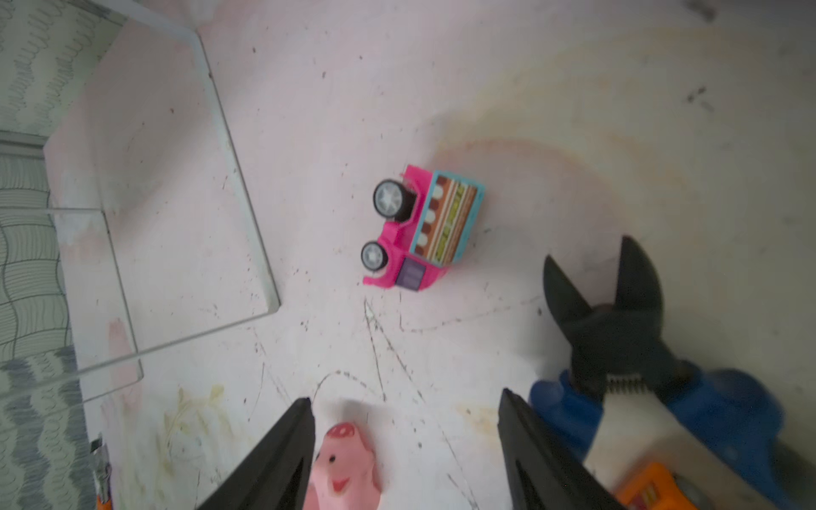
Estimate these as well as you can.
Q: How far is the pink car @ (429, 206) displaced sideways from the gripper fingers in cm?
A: right 0.8 cm
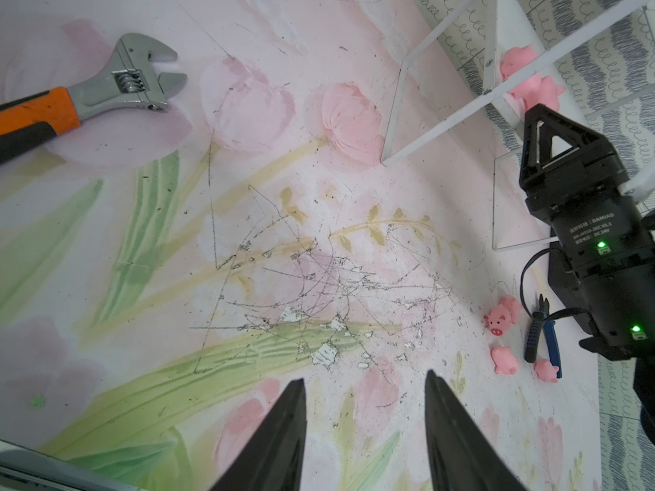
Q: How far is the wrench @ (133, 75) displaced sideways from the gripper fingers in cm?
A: left 18.1 cm
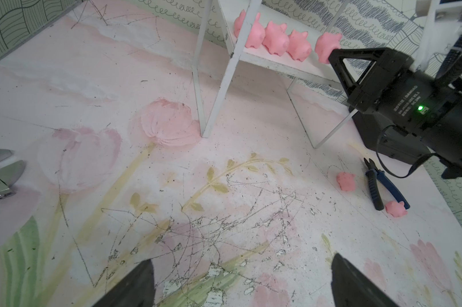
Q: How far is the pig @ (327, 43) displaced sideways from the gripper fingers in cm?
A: right 12.3 cm
